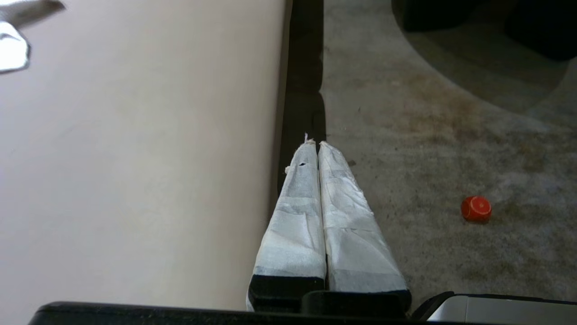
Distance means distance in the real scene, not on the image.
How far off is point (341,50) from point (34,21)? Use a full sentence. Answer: The vector from point (34,21) to point (341,50) has a length of 84.9 cm.
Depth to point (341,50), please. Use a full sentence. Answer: Measured from the camera, point (341,50) is 103.3 cm away.
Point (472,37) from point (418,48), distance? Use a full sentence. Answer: The distance from point (472,37) to point (418,48) is 21.3 cm.
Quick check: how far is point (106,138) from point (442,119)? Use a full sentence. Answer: Between point (106,138) and point (442,119), the distance is 88.4 cm.
